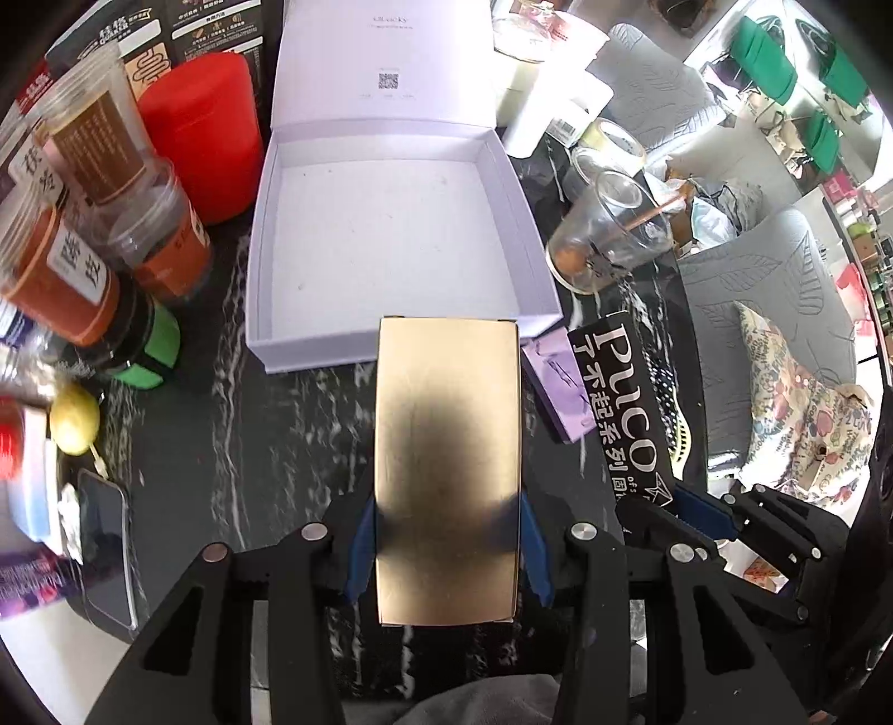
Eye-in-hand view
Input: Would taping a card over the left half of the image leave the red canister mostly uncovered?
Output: No.
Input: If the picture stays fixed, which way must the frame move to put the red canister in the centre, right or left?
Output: Left.
